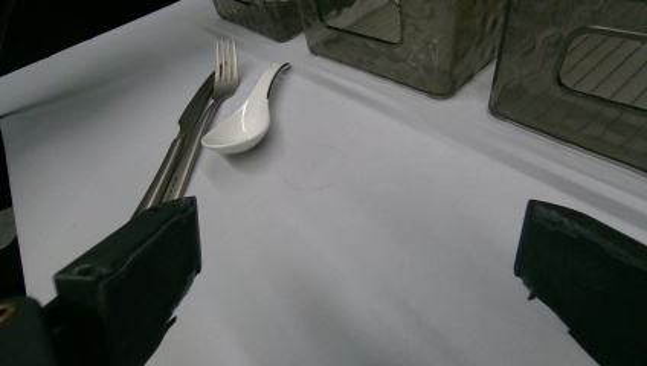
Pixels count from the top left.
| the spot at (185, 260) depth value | 7cm |
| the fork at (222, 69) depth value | 32cm |
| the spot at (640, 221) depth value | 14cm |
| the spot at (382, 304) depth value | 14cm |
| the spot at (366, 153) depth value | 20cm |
